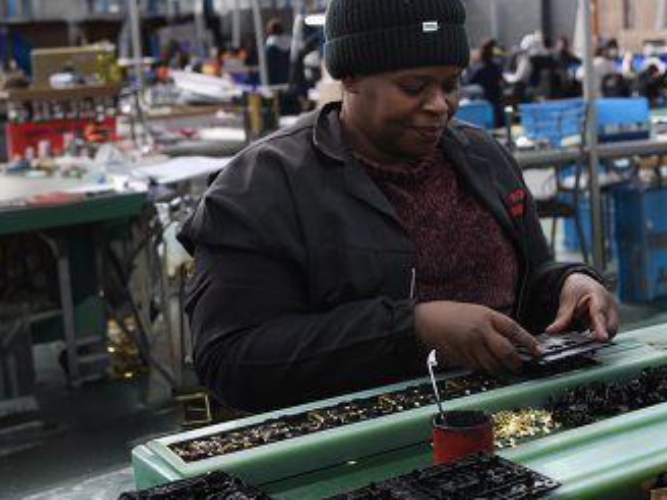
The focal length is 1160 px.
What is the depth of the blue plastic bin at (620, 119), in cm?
569.5
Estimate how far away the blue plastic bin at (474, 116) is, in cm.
666.8
